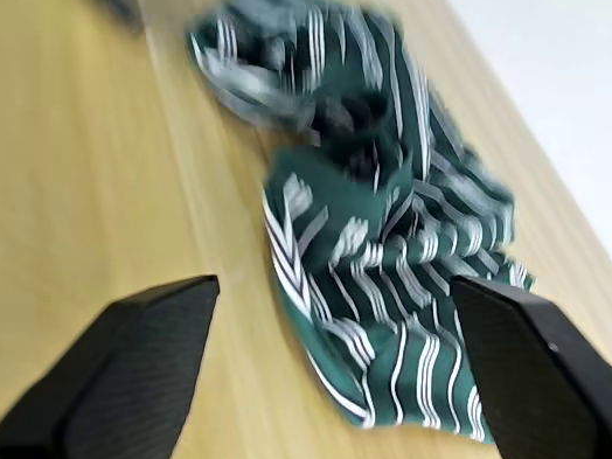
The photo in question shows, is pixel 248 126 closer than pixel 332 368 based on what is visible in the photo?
No

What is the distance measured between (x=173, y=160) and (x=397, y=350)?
0.163m

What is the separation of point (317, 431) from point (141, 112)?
0.197m

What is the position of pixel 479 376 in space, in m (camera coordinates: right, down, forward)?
(0.040, 0.034, 0.080)

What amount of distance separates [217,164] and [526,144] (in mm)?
619

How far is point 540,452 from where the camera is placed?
5.9cm

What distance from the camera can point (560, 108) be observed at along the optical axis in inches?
24.22

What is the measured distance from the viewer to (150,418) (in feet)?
0.209

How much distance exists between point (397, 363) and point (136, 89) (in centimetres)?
21.5

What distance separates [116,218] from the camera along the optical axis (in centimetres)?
17.3

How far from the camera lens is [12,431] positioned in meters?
0.043

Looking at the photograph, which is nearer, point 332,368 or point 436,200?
point 332,368

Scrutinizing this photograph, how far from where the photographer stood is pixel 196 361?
0.085 meters

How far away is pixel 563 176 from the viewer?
0.614 meters

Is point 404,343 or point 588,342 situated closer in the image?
point 588,342

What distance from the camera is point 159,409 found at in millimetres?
67

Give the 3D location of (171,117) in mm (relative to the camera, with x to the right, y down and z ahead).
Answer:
(-80, -66, 216)

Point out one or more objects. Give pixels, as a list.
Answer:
- T-shirt [376,238]
